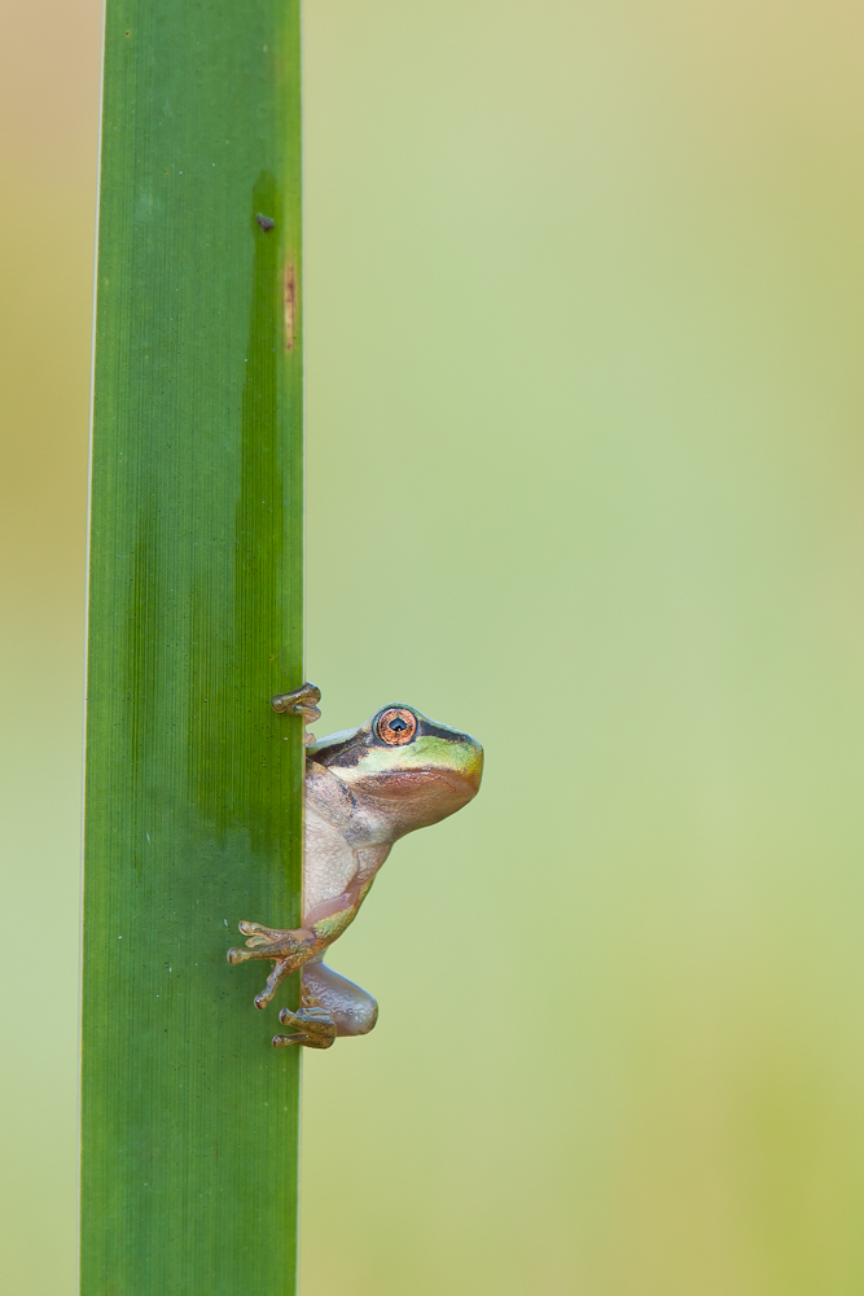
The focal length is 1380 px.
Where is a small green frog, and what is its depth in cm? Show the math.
Pixel: (355, 848)
Edges: (280, 1047), (407, 708)
Size in pixels = √((407 − 280)² + (1047 − 708)²) = 362 px
Physical size ≈ 2.5 cm
Depth = focal length × physical size ÷ size in pixels = 1380 × 2.5 ÷ 362 = 9.5 cm
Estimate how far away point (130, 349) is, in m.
0.073
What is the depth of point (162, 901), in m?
0.073
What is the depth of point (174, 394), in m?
0.074
